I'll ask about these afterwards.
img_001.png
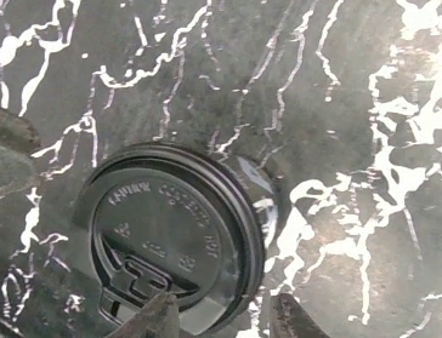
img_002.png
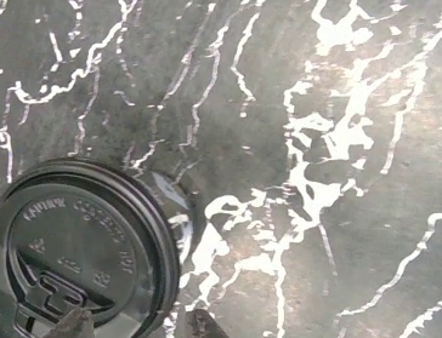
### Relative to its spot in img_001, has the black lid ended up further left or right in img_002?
left

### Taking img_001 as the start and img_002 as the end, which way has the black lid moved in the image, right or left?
left

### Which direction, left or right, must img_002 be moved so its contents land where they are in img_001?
right

